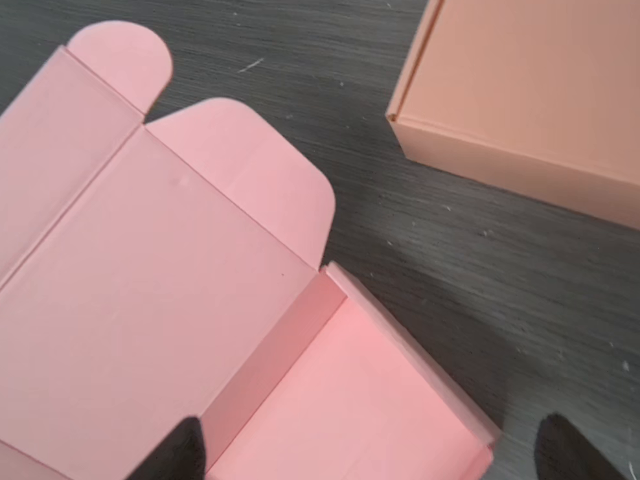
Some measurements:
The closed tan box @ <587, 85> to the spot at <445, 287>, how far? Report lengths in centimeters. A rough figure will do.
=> I get 11 cm.
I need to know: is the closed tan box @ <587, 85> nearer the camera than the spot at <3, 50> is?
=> Yes
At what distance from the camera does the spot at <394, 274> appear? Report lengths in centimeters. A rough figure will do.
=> Around 24 cm.
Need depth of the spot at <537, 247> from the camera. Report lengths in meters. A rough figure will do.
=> About 0.21 m from the camera.
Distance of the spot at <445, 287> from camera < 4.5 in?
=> No
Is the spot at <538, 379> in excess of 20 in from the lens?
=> No
